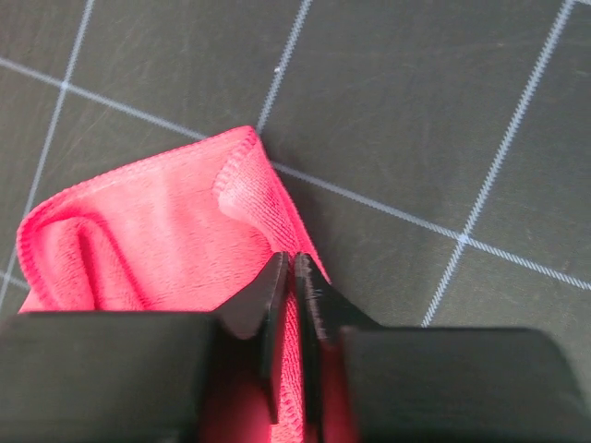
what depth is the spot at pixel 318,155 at ~6.5 inches.
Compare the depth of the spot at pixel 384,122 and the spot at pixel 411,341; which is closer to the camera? The spot at pixel 411,341.
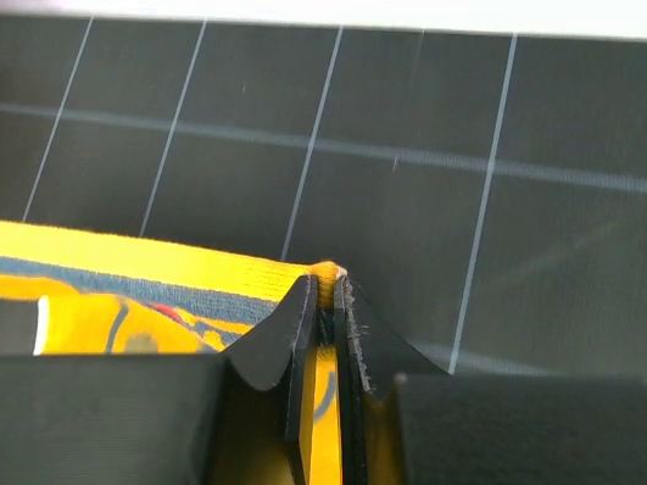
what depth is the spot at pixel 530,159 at ~10.3 inches.
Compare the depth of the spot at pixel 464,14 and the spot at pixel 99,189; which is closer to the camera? The spot at pixel 464,14.
